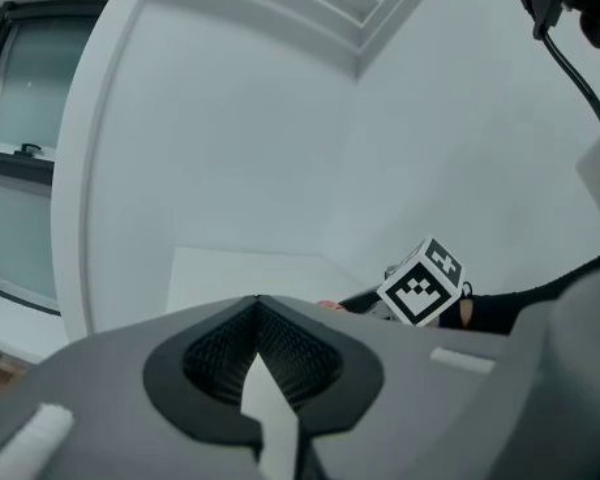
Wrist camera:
### From the camera, how far is the spot at pixel (421, 299)? (in cm)
20.9

### From the camera, how far is the spot at pixel (260, 77)? (in cm)
52.1

### From the camera, how far is the spot at pixel (384, 142)? (in cm)
64.6

### From the camera, how far is the spot at pixel (175, 86)? (in cm)
40.4

### From the camera, how far is the spot at pixel (334, 54)? (in cm)
62.2

### From the camera, how far is the spot at pixel (320, 171)? (in cm)
76.5

